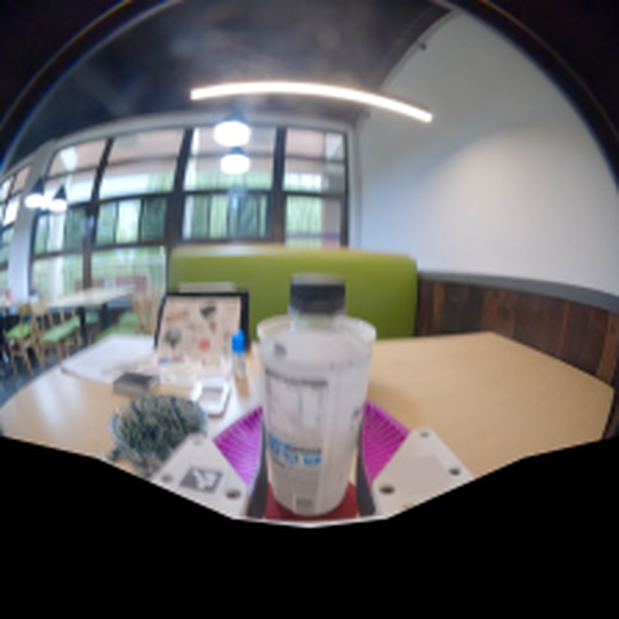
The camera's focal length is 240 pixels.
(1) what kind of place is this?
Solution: Looks like a cafe-style seating area with big windows and hanging lights.
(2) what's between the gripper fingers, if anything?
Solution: a clear bottle with a dark cap
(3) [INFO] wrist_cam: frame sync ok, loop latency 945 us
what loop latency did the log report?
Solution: The log reported a loop latency of 945 us.
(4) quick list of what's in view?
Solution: bottle, potted plant, framed picture, green bench, tables, chairs, lights
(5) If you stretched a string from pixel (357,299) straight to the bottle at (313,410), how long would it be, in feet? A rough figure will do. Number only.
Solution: 4
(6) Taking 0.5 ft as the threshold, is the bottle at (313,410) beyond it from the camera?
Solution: no
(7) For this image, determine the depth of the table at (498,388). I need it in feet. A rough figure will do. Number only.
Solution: 1
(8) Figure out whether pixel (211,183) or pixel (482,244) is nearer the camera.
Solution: pixel (482,244)
